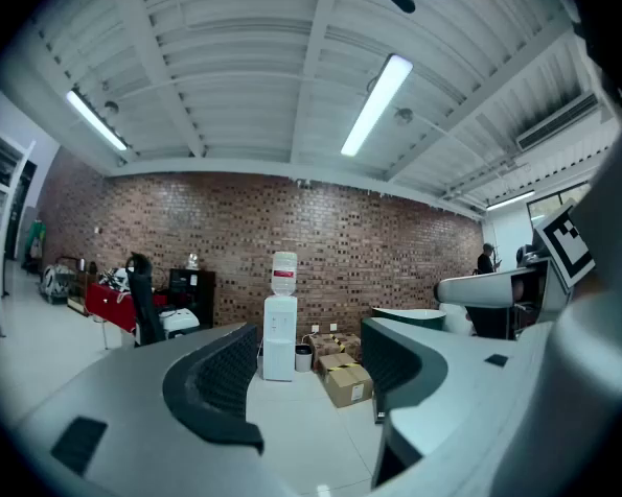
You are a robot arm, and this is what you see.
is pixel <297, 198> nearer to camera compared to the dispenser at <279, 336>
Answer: No.
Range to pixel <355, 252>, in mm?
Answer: 2206
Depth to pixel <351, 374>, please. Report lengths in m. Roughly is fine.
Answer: 1.14
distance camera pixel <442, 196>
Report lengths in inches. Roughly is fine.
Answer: 106
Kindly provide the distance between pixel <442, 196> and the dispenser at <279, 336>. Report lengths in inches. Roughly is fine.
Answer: 154
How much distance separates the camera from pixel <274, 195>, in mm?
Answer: 2078
